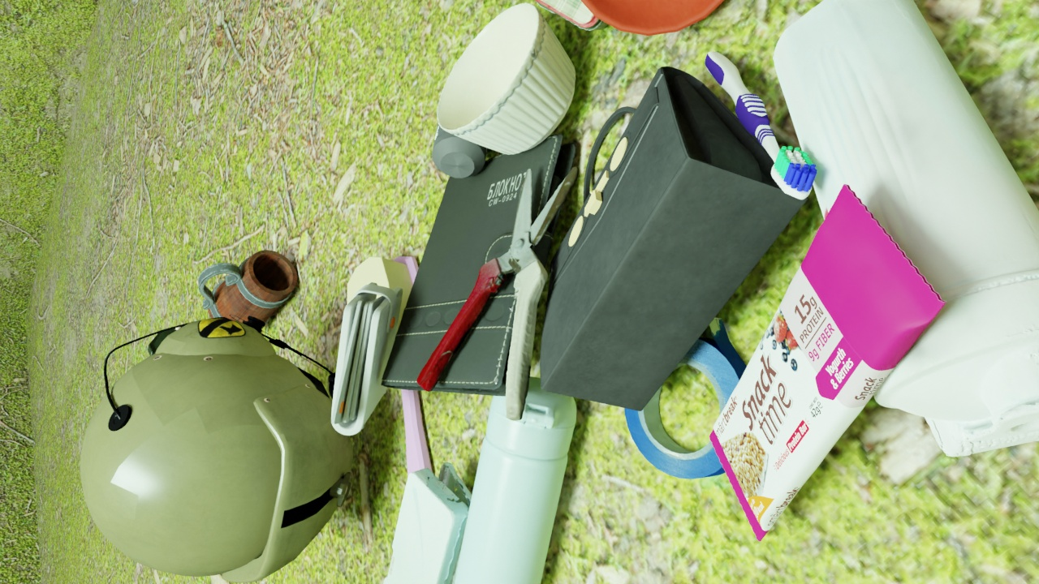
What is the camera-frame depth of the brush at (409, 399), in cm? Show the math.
Opposite edges: (395, 258), (411, 473)
Physical span across the view ~ 21.1 cm
Span in pixels = sqrt((411 - 395)**2 + (473 - 258)**2) = 216 px
Focal length ~ 740 px
Distance from the camera = focal length * physical span / span in pixels = 740 * 21.1 / 216 = 72.3 cm
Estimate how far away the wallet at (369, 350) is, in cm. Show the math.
Opposite edges: (375, 283), (347, 436)
Physical span across the view ~ 13.2 cm
Span in pixels = sqrt((375 - 347)**2 + (436 - 283)**2) = 156 px
Distance from the camera = focal length * physical span / span in pixels = 740 * 13.2 / 156 = 62.6 cm
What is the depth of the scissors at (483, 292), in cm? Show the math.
Opposite edges: (572, 167), (515, 419)
Physical span across the view ~ 18.2 cm
Span in pixels = sqrt((572 - 515)**2 + (419 - 167)**2) = 258 px
Distance from the camera = focal length * physical span / span in pixels = 740 * 18.2 / 258 = 52.2 cm
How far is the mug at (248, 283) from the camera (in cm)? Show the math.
Opposite edges: (197, 285), (298, 285)
Physical span across the view ~ 13.1 cm
Span in pixels = 298 - 197 = 101 px
Distance from the camera = focal length * physical span / span in pixels = 740 * 13.1 / 101 = 96.0 cm
